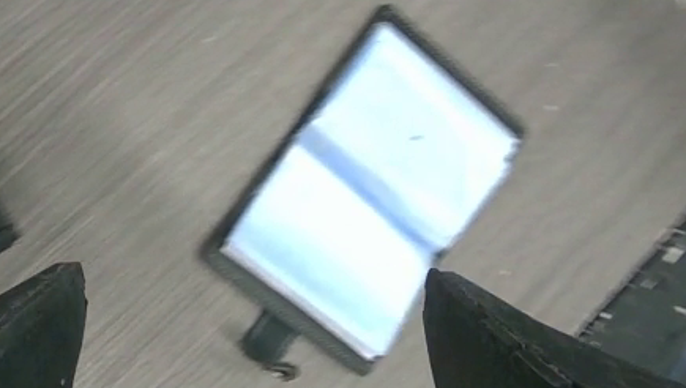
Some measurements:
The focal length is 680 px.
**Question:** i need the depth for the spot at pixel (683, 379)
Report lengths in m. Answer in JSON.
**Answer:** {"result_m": 0.426}

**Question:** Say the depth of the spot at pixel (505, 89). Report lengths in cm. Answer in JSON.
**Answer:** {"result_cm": 37.7}

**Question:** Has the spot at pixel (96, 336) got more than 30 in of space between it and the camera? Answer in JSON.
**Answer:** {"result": false}

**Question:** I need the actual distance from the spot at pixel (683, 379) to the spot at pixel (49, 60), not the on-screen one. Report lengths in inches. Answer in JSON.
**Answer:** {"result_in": 15.5}

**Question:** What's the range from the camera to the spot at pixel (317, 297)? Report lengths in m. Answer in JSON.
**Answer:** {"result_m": 0.324}

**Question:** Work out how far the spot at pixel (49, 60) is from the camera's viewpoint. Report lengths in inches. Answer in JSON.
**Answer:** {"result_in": 11.4}

